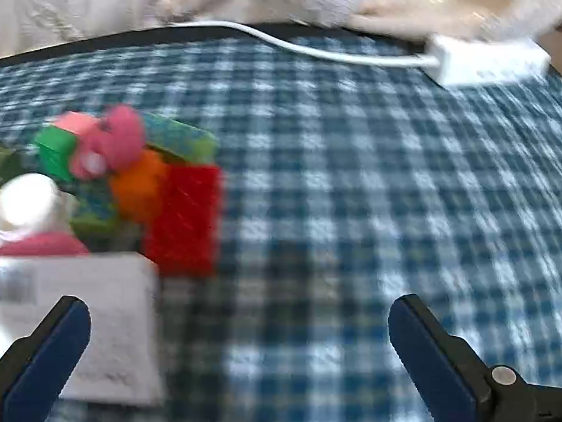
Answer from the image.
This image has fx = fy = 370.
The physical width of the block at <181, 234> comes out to 1.3 in.
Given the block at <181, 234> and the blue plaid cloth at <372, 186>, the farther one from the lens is the blue plaid cloth.
